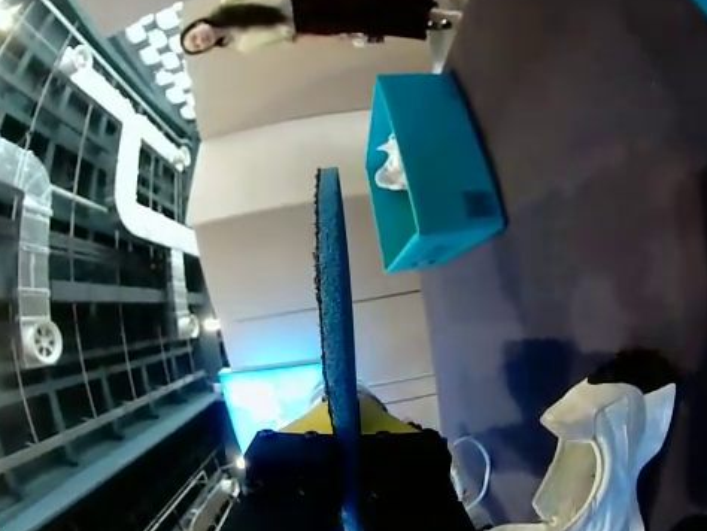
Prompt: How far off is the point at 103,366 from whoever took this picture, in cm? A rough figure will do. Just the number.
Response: 361

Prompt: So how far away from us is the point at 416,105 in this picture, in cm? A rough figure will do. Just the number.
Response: 46

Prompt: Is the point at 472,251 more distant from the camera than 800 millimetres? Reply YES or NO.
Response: NO

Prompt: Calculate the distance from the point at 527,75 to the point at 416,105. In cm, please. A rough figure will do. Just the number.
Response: 20

